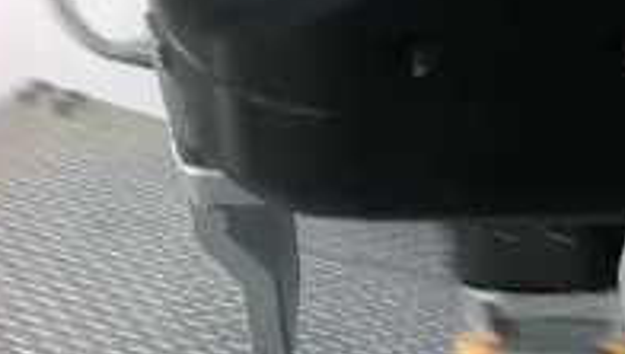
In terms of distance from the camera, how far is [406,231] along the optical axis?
0.754 m

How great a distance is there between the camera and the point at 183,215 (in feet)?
2.289

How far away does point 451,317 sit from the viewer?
647 mm

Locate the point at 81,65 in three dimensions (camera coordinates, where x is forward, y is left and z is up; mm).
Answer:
(1313, 298, 142)

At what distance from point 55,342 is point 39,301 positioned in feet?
0.134

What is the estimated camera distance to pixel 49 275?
592 millimetres

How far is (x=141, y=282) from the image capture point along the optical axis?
60.8 cm

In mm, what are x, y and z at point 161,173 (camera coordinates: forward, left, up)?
(751, 114, 2)

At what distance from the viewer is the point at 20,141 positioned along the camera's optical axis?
2.456ft

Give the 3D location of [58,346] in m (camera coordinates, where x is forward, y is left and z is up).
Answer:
(0.533, 0.137, -0.092)

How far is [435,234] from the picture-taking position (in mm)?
757

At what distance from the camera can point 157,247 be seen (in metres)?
0.650

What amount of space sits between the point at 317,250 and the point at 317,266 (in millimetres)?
24

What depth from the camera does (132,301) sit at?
586 mm
